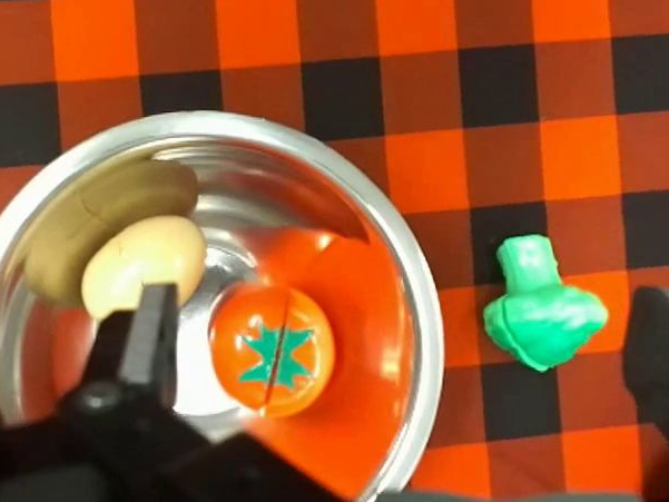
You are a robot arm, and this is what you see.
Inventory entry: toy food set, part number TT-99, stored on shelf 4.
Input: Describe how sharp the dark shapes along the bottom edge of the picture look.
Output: They are blurry and out of focus.
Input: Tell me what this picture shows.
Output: A shiny metal bowl holding a toy egg and a toy tomato sits on a checked orange and black cloth, with a green toy vegetable beside it and dark gripper parts in the foreground.
Input: What's the camera depth reading for pixel (512, 107)? Answer in a sentence.
Output: The distance between the camera and pixel (512, 107) comes out to 43.6 cm.
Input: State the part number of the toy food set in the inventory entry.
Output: TT-99
Input: In this picture, how far from the camera is the tomato at (273, 353)? Answer in a sentence.
Output: Seen from the camera, the tomato at (273, 353) lies at a depth of 37.6 cm.
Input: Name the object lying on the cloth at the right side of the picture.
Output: It is a green toy vegetable that looks like broccoli.
